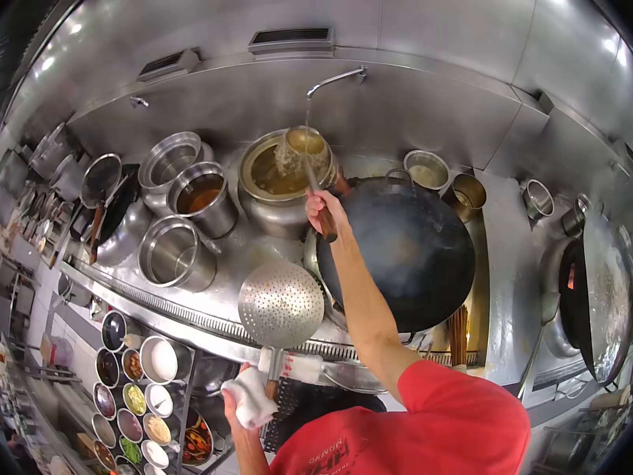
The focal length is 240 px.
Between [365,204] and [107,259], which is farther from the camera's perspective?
[107,259]

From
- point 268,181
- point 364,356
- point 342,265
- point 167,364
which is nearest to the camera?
point 364,356

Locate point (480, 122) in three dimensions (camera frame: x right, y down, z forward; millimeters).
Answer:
(663, -453, 728)

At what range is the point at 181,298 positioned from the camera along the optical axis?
0.797 meters

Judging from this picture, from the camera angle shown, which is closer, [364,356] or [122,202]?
[364,356]

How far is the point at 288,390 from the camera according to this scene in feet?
3.915

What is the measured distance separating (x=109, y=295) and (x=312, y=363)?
853 mm

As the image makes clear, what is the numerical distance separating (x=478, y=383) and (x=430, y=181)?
87.6cm

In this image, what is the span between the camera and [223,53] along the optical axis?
697mm

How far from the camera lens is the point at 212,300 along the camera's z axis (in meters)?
0.799

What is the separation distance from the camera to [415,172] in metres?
0.922

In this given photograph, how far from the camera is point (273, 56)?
0.638 metres

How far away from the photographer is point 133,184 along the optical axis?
0.811 meters

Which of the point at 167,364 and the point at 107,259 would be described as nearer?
the point at 167,364

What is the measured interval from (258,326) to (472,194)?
0.929 meters

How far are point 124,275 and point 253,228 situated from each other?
0.654m

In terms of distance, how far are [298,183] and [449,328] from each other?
2.230 feet

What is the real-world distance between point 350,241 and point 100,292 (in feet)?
3.440

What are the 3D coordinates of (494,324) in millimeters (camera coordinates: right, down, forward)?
(600, 295, 616)

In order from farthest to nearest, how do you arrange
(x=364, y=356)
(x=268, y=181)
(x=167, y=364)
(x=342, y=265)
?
(x=268, y=181), (x=167, y=364), (x=342, y=265), (x=364, y=356)

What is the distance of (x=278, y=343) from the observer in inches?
25.61

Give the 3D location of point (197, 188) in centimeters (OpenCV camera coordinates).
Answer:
(-44.7, -18.4, 82.1)

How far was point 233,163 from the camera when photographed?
1.056 meters
